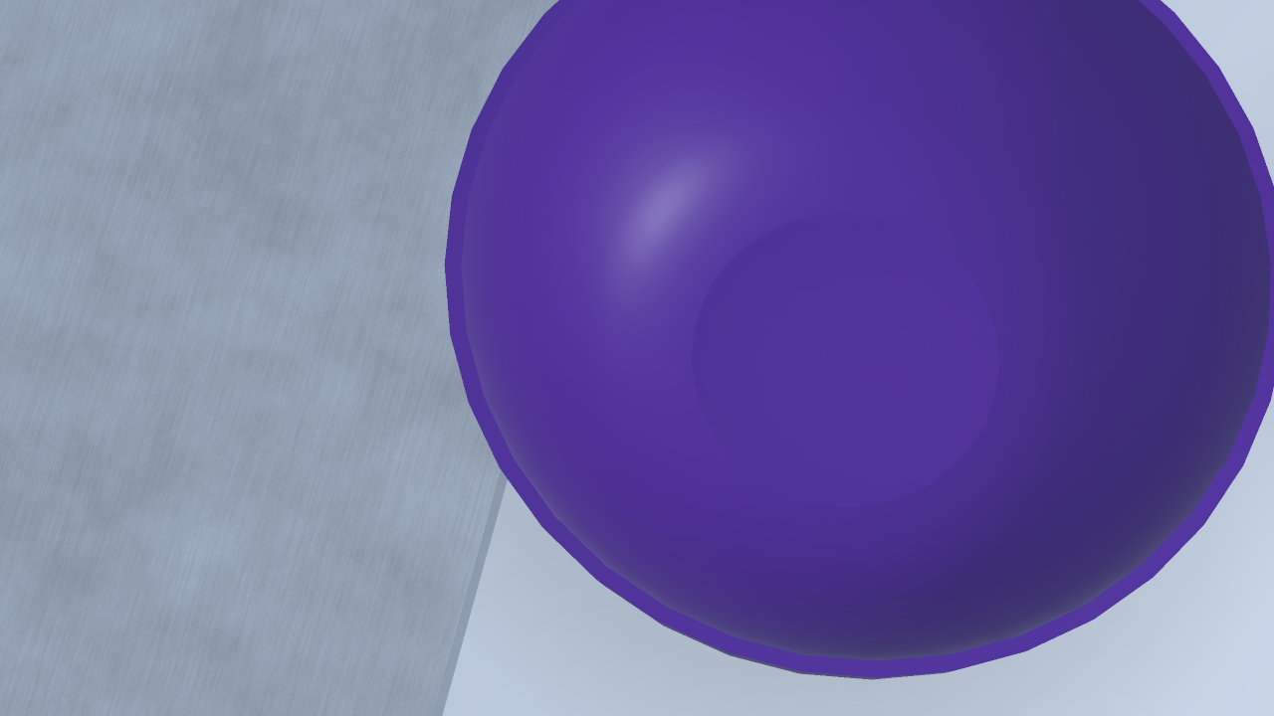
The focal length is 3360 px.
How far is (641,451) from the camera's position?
0.650m

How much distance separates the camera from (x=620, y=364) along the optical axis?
656 millimetres

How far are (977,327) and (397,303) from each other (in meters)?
0.955

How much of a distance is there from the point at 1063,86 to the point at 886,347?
0.062 m

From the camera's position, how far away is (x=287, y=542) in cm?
156.7

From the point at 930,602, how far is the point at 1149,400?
57mm

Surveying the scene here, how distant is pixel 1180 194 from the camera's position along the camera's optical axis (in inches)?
25.15

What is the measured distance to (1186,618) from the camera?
65.1 centimetres

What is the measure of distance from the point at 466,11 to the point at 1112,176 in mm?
1019

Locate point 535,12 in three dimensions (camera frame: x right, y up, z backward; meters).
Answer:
(-0.049, 0.169, -1.647)

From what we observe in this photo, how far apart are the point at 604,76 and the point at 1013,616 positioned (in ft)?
0.424

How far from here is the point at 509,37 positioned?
1643 millimetres

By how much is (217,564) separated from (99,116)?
23.2 cm

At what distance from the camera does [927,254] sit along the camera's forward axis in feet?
2.194

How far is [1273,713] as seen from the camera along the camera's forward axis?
646mm

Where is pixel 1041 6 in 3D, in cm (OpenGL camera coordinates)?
(7.7, 6.7, -64.3)

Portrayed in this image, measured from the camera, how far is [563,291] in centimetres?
64.9

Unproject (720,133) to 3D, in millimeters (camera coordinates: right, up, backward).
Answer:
(16, 44, -666)
